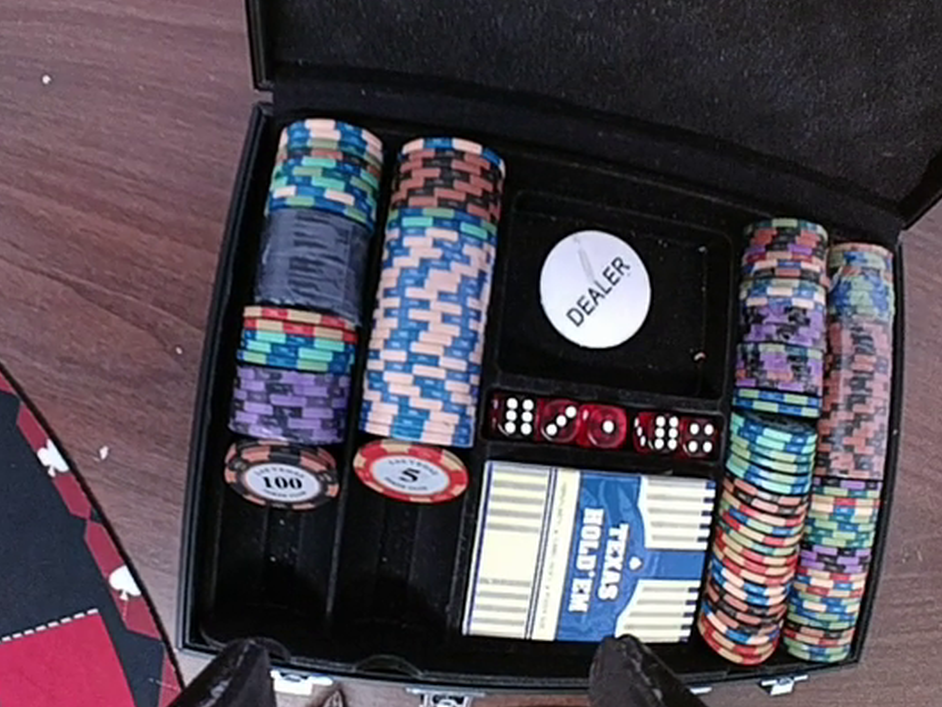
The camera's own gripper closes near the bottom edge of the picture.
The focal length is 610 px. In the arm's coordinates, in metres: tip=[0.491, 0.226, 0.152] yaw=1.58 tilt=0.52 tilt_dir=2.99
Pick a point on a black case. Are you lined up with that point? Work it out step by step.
Black case: pixel (675, 84)
Spot straight below the gripper: (401, 530)
Offset right in the image ~ 0.100 m
Offset up in the image ~ 0.157 m
Image right, in the arm's axes = (cos(yaw), sin(yaw)) = (cos(1.58), sin(1.58)) = (-0.009, 1.000)
Image up, in the arm's axes = (-sin(yaw), cos(yaw)) = (-1.000, -0.009)
Move = offset right * image right + offset up * image up = 0.100 * (-0.009, 1.000) + 0.157 * (-1.000, -0.009) = (-0.158, 0.099) m
New position = tip + move = (0.491, 0.226) + (-0.158, 0.099) = (0.333, 0.325) m
Length of the move = sqrt((-0.158)**2 + 0.099**2) = 0.186 m
Lined up (within 0.02 m)? 0.186 >= 0.02, so no
